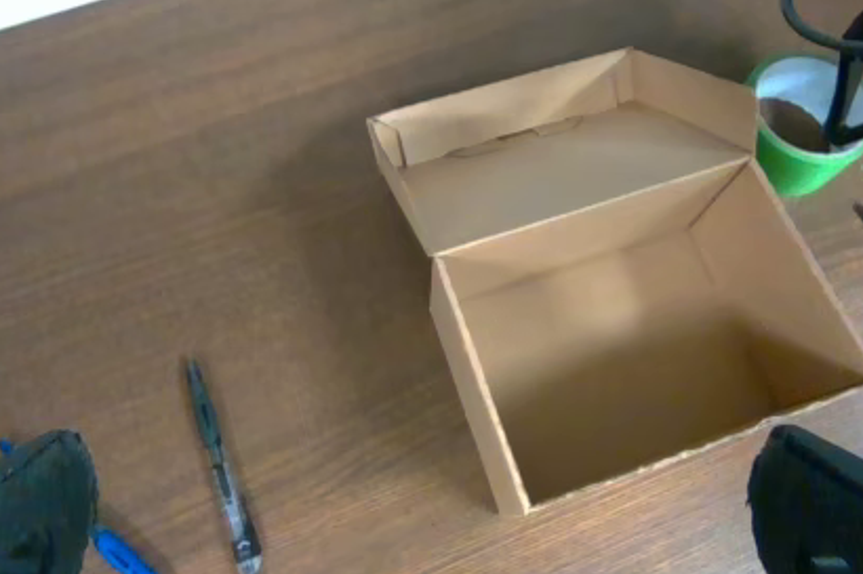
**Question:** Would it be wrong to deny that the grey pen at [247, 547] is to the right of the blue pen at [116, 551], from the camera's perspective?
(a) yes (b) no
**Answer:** a

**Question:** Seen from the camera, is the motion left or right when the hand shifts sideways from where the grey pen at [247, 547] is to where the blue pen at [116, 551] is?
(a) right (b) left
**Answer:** b

